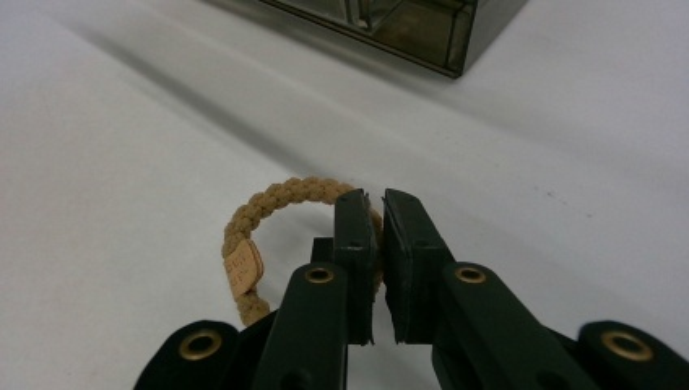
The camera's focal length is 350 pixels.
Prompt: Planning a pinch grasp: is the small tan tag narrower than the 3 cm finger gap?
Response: Yes

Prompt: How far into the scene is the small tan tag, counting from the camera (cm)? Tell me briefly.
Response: Measured from the camera, the small tan tag is 9.7 cm away.

